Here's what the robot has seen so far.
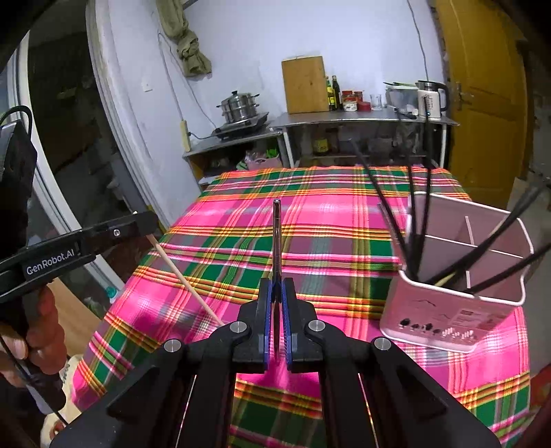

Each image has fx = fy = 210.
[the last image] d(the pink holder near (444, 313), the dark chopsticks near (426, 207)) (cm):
10.0
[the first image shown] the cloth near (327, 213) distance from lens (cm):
40.0
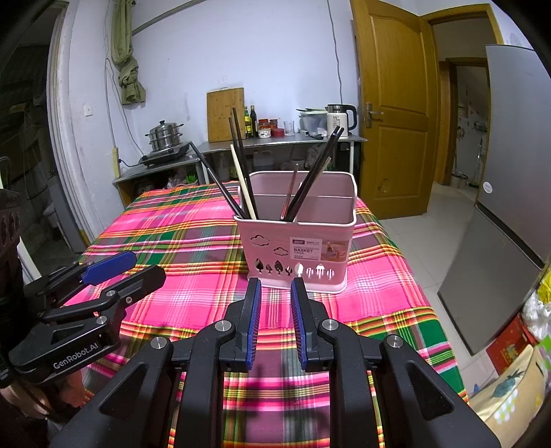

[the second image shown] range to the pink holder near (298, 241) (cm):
24.8
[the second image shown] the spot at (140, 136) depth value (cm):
148.9
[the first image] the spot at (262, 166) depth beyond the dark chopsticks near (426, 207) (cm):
115.7
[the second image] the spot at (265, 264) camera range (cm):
28.6
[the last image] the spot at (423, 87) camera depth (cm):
107.5
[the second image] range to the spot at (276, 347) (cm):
21.8
